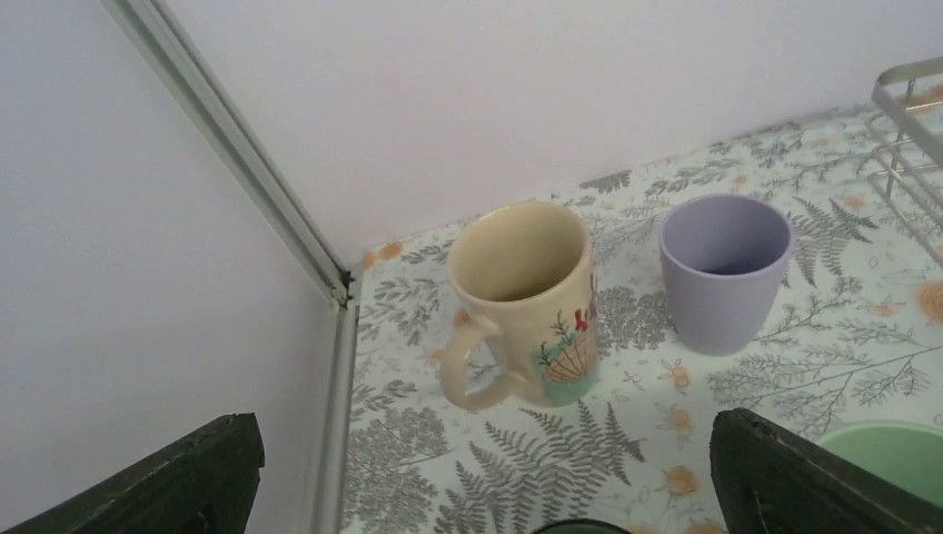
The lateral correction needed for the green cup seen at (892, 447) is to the right.
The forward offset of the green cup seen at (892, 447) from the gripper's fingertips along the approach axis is 7cm.
